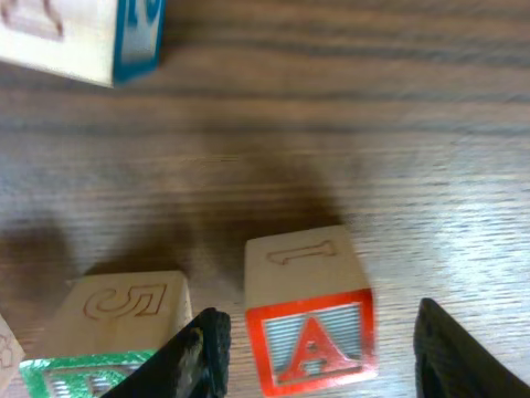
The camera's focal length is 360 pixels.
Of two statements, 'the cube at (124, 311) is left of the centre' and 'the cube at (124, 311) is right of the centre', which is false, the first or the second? the second
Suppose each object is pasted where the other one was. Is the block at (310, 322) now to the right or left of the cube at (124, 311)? left
